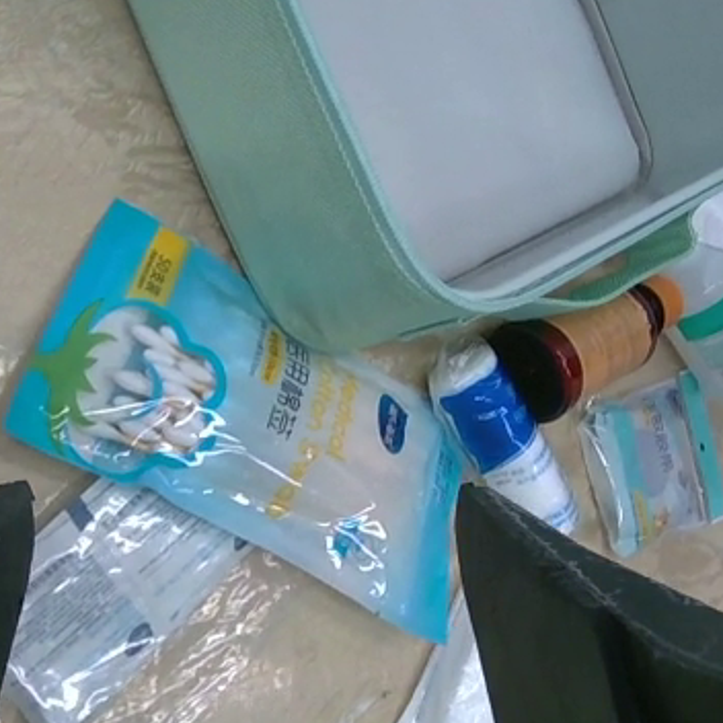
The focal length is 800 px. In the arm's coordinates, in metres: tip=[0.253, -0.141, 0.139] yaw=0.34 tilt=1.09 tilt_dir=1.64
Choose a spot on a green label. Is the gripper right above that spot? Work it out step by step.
Green label: pixel (717, 317)
Where the gripper would land: (80, 508)
Gap right in the image ≈ 0.290 m
Gap up in the image ≈ 0.091 m
Image right, in the arm's axes = (cos(yaw), sin(yaw)) = (cos(0.34), sin(0.34)) = (0.943, 0.333)
Image up, in the arm's axes = (-sin(yaw), cos(yaw)) = (-0.333, 0.943)
Move = gap right * image right + gap up * image up = 0.290 * (0.943, 0.333) + 0.091 * (-0.333, 0.943) = (0.243, 0.182) m
Target = tip + move = (0.253, -0.141) + (0.243, 0.182) = (0.496, 0.041) m
Length of the move = sqrt(0.243^2 + 0.182^2) = 0.304 m
Lined up (within 0.02 m)? 0.304 >= 0.02, so no
